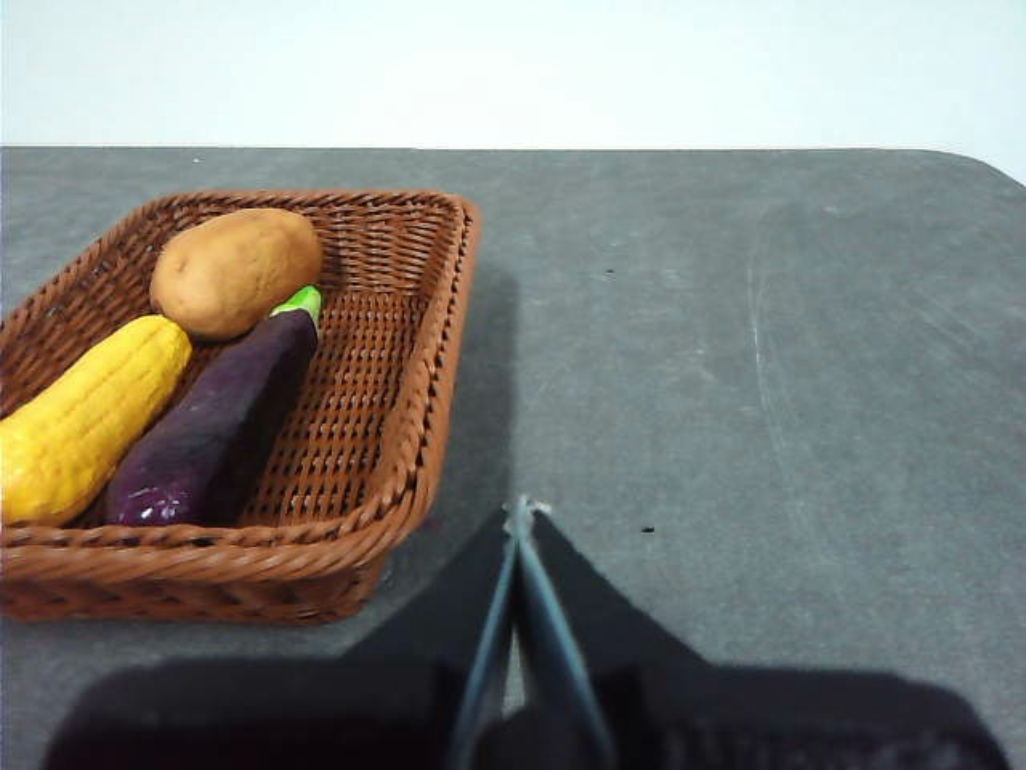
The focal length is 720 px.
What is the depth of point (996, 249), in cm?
52.4
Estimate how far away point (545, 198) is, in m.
0.609
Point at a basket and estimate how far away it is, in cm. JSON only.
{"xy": [347, 488], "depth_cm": 30.3}
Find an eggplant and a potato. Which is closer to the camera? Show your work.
Eggplant: pixel (189, 472), depth ≈ 24.5 cm
Potato: pixel (241, 263), depth ≈ 36.2 cm
Compare the depths: 24.5 < 36.2
Closer: eggplant
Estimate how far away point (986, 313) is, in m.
0.442
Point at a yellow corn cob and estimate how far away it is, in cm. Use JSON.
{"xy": [66, 440], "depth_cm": 25.8}
